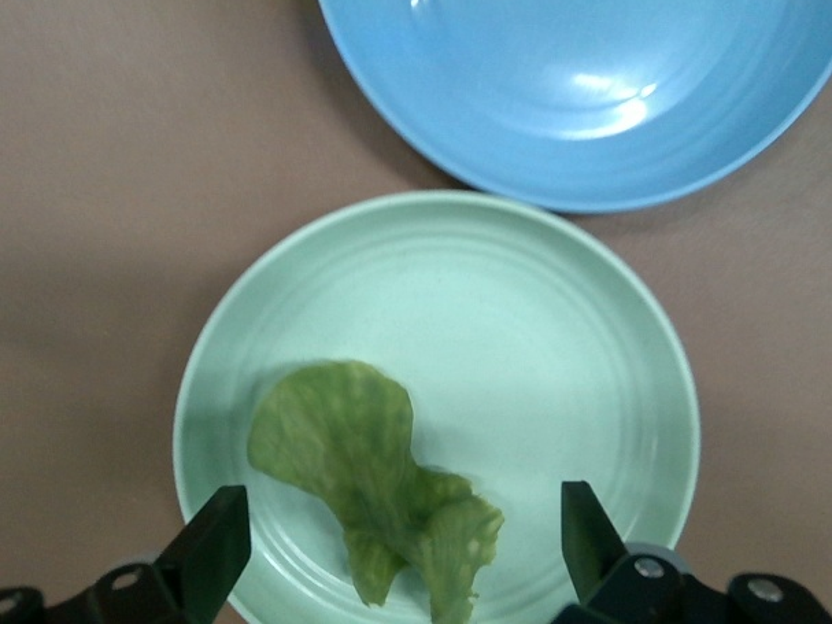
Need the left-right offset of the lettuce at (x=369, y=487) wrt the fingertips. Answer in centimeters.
1.6 cm to the left

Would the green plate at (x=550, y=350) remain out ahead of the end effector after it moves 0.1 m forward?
no

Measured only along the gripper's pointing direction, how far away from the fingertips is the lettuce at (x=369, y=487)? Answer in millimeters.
35 mm

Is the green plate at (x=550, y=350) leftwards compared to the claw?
no

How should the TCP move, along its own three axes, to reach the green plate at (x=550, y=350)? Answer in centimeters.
5.5 cm to the right, 3.3 cm up and 5.2 cm forward

